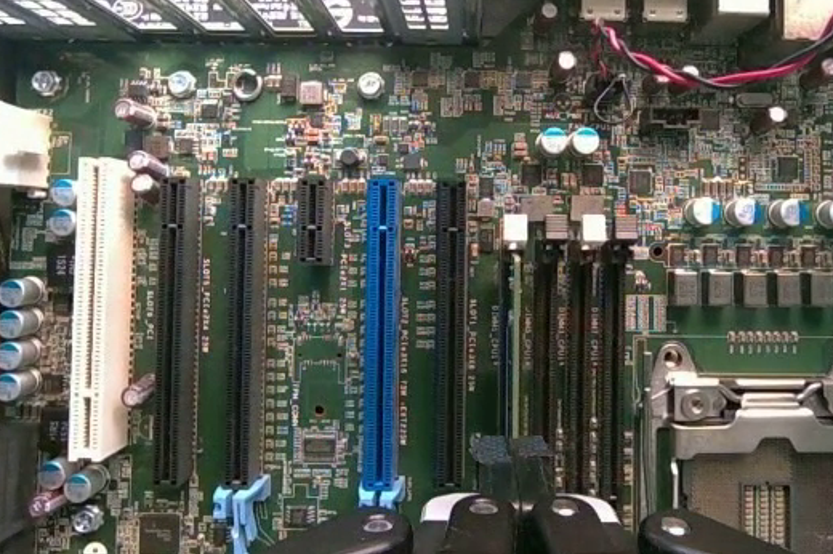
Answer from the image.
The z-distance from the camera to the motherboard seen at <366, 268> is 18.9 centimeters.
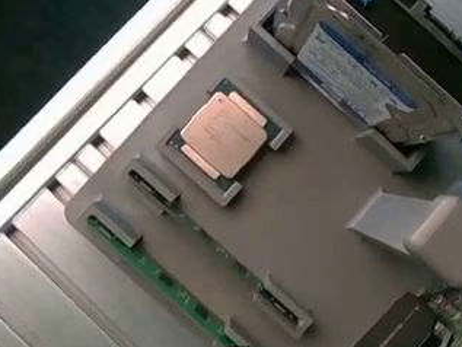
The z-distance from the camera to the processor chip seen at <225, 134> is 35.1 centimeters.
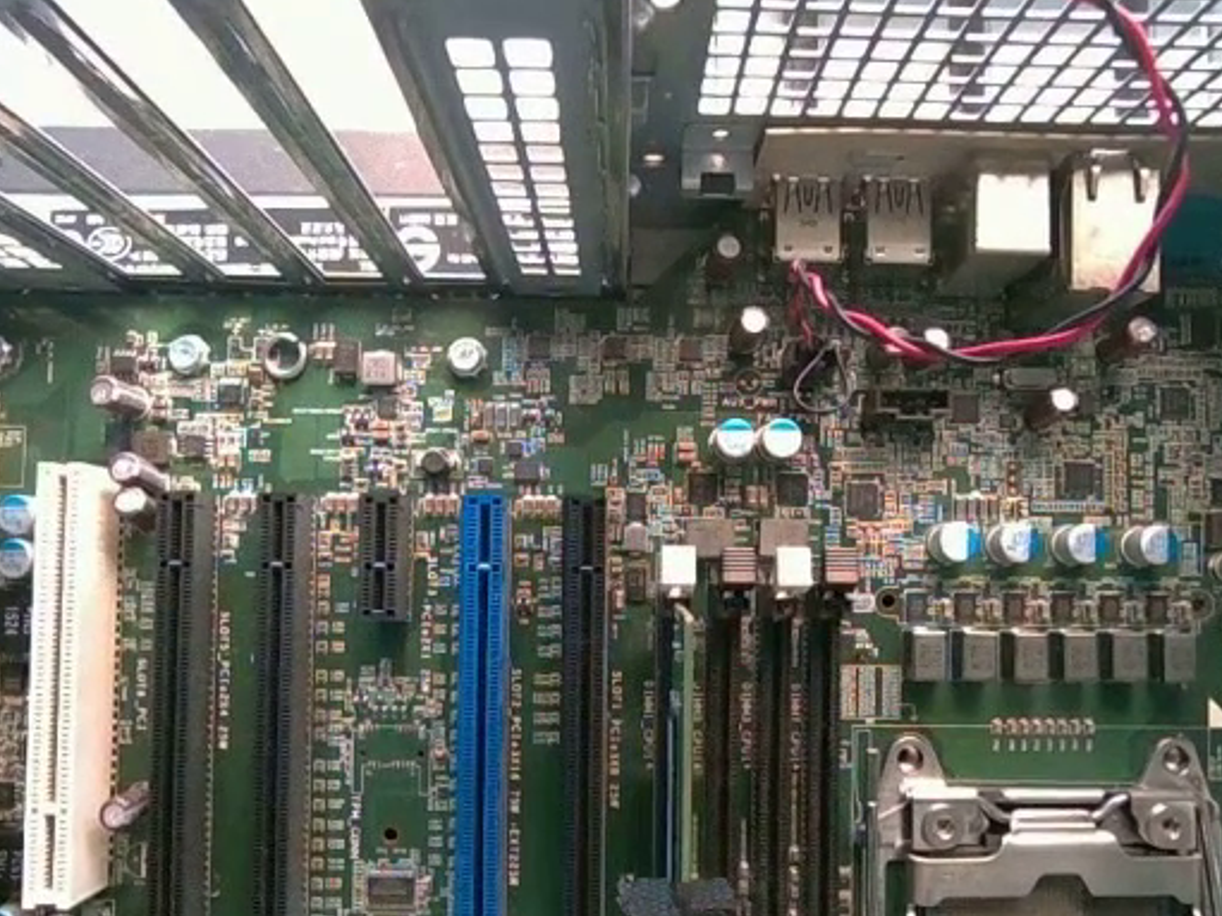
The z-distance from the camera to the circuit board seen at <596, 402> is 20.1 centimeters.
